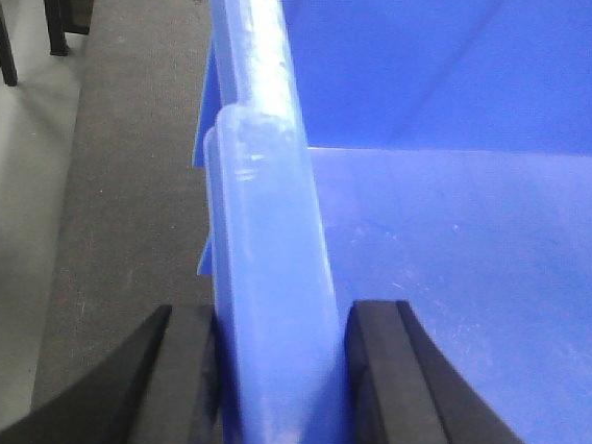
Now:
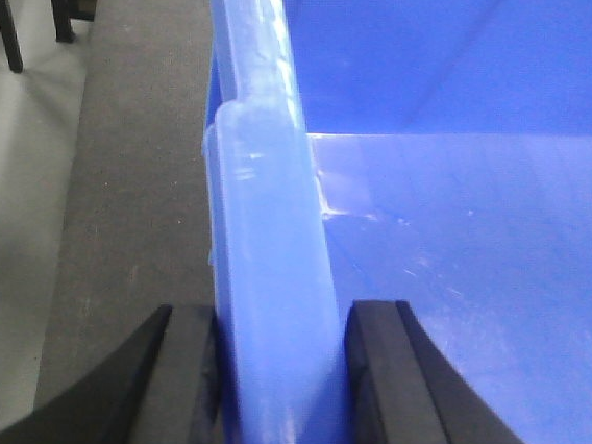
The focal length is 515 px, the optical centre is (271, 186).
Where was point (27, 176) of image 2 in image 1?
[21, 187]
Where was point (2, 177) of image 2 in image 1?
out of view
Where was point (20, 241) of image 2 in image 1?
[14, 251]
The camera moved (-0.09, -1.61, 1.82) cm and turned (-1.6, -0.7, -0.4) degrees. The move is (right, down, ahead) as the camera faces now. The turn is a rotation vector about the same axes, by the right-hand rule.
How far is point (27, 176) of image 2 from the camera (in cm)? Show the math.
Same point in image 1: (21, 187)
Lens distortion: small
Corrected for the turn = (21, 187) rotated by (1.6, 0.7, 0.4) degrees = (29, 171)
Disparity in y = 171 - 176 = -5 px, too small to triangulate
Estimated depth: about 168.7 cm
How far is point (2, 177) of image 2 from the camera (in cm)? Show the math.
Same point in image 1: out of view, so can't triangulate
Estimated depth: about 167.3 cm
